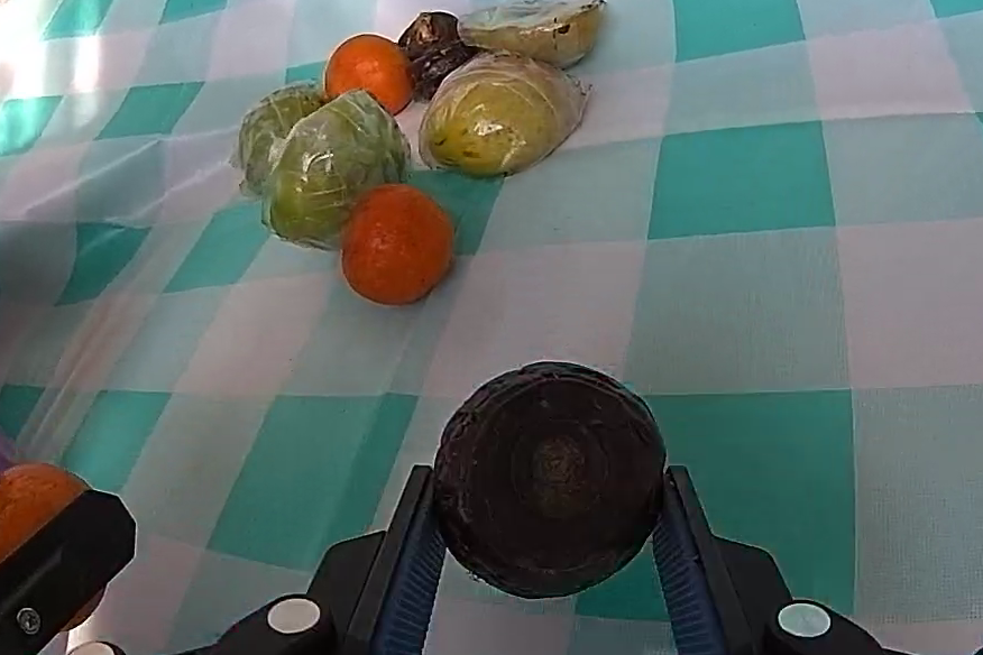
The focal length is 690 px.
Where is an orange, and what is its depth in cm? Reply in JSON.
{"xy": [397, 234], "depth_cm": 20.0}
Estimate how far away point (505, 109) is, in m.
0.243
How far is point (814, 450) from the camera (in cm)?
14.2
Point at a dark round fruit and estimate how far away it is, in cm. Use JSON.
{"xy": [547, 477], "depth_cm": 10.7}
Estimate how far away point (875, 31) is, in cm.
23.6
